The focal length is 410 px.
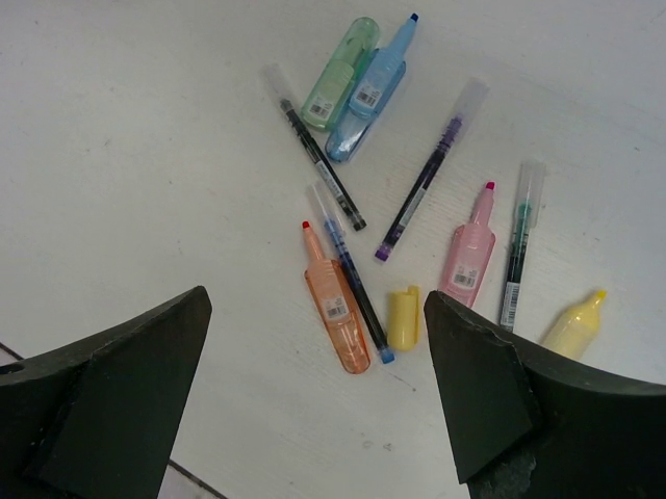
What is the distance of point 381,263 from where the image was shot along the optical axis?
0.299 m

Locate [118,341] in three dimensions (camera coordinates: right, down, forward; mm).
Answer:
(-49, 20, 93)

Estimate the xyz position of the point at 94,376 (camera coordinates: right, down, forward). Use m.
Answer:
(-0.047, 0.024, 0.080)

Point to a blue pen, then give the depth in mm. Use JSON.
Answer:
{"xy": [354, 284], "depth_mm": 295}

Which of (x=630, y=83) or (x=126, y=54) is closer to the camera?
(x=630, y=83)

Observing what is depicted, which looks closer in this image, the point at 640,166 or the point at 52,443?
the point at 52,443

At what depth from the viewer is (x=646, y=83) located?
0.266 metres

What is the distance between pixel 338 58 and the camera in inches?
11.48

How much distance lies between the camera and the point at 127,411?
0.304ft

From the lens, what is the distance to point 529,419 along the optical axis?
0.072 meters

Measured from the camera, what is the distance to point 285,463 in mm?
315

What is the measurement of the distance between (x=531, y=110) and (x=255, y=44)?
21.0 centimetres

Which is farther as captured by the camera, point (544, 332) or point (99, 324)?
point (99, 324)

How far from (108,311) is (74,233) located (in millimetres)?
74

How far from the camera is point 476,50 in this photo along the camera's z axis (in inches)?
11.21

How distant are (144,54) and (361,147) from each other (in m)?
0.197

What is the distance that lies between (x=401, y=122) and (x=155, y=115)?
197 mm

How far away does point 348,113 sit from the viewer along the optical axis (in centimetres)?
29.1
